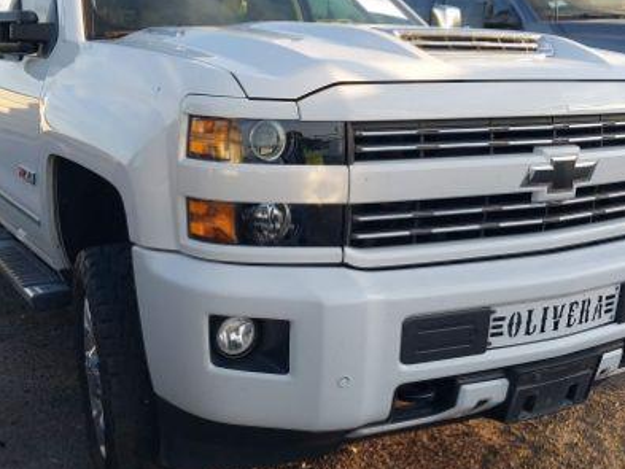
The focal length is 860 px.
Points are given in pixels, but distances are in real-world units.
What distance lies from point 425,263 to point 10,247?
7.88 feet

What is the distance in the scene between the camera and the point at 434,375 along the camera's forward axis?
226 cm

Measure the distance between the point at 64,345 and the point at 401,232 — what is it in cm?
247

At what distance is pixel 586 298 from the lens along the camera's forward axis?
2.49 meters

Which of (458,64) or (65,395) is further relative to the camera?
(65,395)

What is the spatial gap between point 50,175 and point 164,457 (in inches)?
47.0

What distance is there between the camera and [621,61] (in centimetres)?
285

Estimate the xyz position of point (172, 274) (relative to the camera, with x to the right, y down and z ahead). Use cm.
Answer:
(-36, 10, 219)

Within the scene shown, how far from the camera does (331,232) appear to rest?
7.14 feet

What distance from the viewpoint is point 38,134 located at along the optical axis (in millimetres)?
3227

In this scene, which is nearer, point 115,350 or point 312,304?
point 312,304

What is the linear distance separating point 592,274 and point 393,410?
702 mm

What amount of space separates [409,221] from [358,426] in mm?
553

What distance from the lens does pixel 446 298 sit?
222cm

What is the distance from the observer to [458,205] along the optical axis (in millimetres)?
2324

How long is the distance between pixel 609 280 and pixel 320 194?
950 millimetres

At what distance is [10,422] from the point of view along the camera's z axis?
337cm

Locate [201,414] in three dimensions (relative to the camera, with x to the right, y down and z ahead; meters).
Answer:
(-0.29, 0.47, 2.25)

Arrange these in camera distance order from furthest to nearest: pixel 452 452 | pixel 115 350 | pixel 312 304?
pixel 452 452 → pixel 115 350 → pixel 312 304

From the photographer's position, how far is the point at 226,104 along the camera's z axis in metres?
2.14

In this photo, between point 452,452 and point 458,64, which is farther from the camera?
point 452,452

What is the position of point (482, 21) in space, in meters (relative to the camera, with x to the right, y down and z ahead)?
(1.33, -1.67, 6.71)

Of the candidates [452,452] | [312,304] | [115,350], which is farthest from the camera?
[452,452]
